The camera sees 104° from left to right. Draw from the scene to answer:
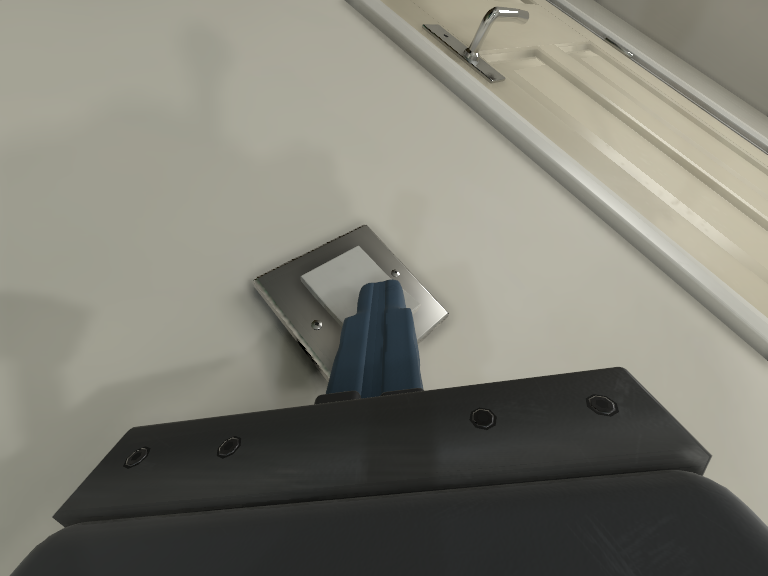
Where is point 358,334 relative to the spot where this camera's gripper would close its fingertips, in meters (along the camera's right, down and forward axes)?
(-0.009, 0.012, -0.043)

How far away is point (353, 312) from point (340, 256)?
0.129ft

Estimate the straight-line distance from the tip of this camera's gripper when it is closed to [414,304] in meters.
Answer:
0.028

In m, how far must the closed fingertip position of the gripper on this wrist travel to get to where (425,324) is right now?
0.042

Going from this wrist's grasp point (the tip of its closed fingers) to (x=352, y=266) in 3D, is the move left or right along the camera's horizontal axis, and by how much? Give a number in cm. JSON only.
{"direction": "left", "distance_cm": 1.9}

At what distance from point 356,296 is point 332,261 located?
27mm

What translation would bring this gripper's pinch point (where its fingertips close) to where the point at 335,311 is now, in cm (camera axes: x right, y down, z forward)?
(-2.6, 0.7, 1.0)

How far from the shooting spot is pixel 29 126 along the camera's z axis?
0.596 ft

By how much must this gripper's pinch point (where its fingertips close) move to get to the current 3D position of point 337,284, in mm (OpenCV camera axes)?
(-26, -7, 19)

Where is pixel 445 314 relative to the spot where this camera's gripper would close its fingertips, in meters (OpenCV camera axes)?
(0.039, 0.011, 0.038)

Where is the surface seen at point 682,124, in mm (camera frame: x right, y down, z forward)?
(660, -361, 666)

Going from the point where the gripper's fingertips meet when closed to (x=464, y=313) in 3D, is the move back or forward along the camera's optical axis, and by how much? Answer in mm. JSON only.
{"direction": "forward", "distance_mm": 57}

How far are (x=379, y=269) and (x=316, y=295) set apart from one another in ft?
0.140

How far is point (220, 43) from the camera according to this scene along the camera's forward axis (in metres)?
0.284

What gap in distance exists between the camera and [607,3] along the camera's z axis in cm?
116.8

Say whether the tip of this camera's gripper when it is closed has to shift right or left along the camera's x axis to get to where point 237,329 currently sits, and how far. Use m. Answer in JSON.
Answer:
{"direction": "left", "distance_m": 0.077}

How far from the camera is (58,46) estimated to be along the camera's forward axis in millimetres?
221

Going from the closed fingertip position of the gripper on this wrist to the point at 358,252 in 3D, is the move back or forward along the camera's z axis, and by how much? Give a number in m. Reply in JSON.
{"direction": "forward", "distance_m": 0.036}

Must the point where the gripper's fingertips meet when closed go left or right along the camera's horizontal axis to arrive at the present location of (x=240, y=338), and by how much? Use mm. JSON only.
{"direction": "left", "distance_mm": 75}

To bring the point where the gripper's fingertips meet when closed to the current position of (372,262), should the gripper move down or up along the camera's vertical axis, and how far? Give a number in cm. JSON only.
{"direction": "up", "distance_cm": 2.1}
